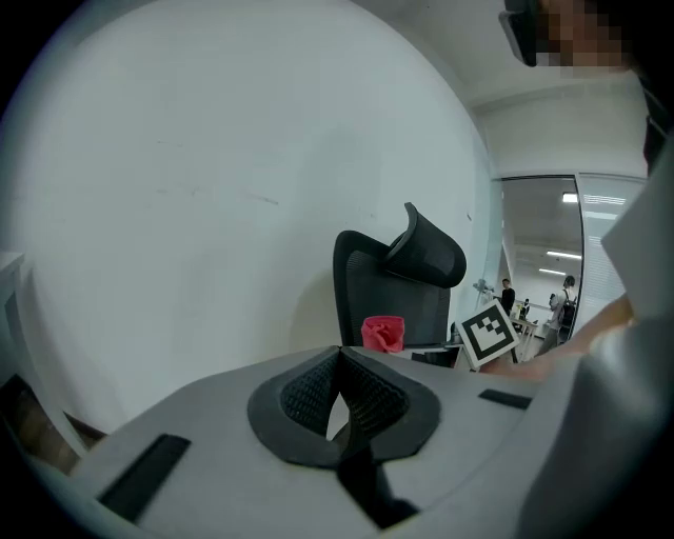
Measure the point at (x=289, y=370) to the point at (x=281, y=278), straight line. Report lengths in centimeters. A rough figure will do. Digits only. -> 28
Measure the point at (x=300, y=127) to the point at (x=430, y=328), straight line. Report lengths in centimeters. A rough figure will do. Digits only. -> 68
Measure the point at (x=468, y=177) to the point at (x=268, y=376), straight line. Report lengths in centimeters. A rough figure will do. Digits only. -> 131
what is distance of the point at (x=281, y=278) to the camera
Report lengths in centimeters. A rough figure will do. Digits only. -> 34
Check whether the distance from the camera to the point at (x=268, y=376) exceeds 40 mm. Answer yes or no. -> Yes.
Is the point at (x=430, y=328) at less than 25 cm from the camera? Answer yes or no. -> No.
